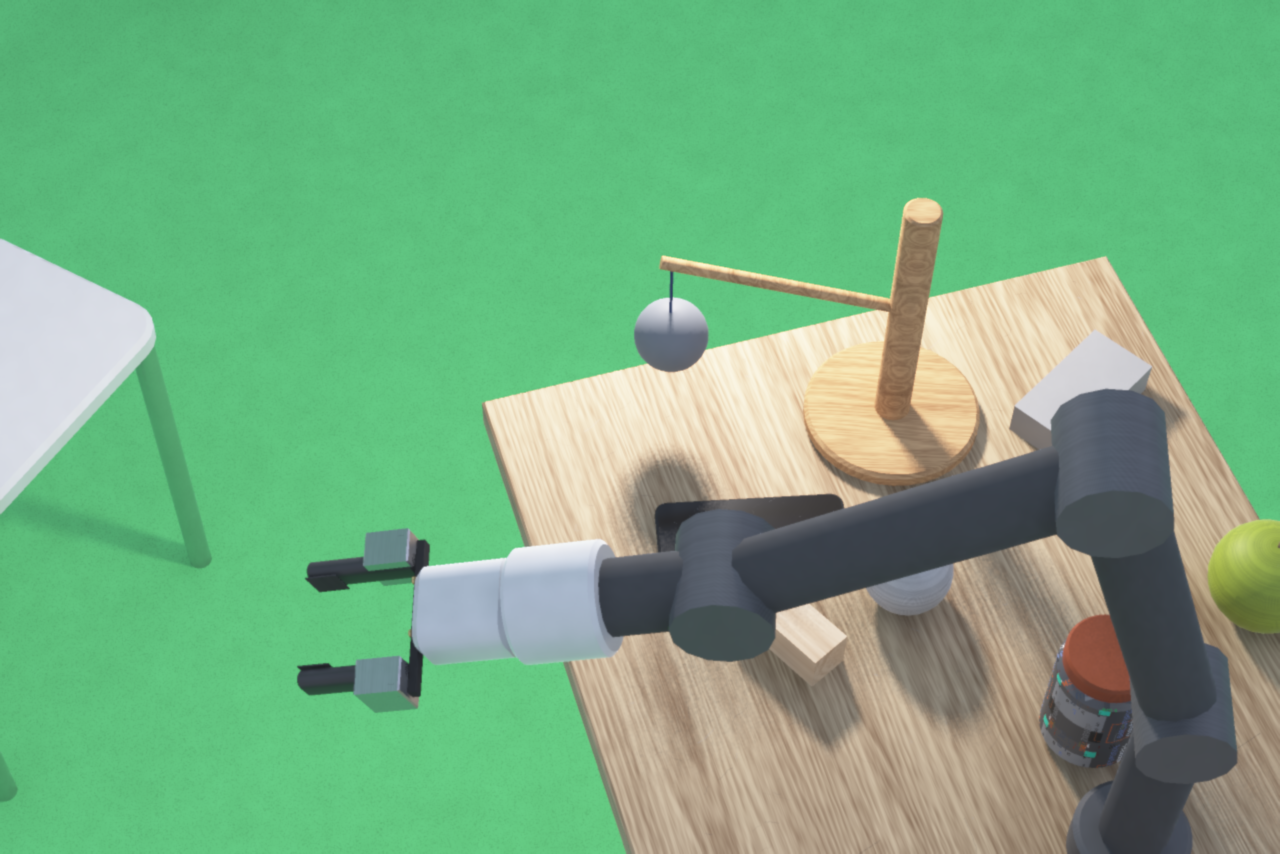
(1) How far is it from the jar located at (1088, 697) over to the ball located at (671, 335) in m? No need to be exact. Answer in a sentence.
Solution: It comes to 0.4 m.
(2) How far away from the viewer does the ball located at (671, 335) sit in m? No need to be exact. Tell me briefly.
Solution: Maybe 1.6 m.
(3) Need depth of point (811, 385) from the camera. Report lengths in m. No need to be exact. Tell me briefly.
Solution: Around 1.7 m.
(4) So how far away from us is the jar located at (1088, 697) in this picture in m? No need to be exact. Tell me briefly.
Solution: About 1.5 m.
(5) Please report the distance between the lens and point (724, 75). Report lengths in m. No need to be exact. Answer in a sentence.
Solution: It's 3.3 m away.
(6) Which of point (71, 5) and point (657, 543) is the camera farther from? Tell me briefly.
Solution: point (71, 5)
(7) How far into the scene is point (827, 148), counting from the camera in m? No need to be exact. Tell me briefly.
Solution: Maybe 3.2 m.
